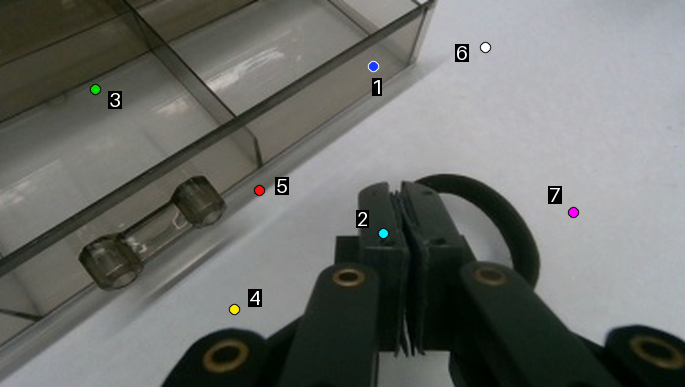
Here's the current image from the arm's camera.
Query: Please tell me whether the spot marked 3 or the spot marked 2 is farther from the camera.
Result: spot marked 3
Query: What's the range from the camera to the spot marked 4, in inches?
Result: 4.3
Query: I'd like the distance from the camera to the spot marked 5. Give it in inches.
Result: 5.0
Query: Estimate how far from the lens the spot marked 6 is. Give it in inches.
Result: 6.5
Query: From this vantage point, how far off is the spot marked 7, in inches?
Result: 5.1
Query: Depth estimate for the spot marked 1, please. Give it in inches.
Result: 5.2
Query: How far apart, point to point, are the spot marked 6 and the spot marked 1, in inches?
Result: 2.5
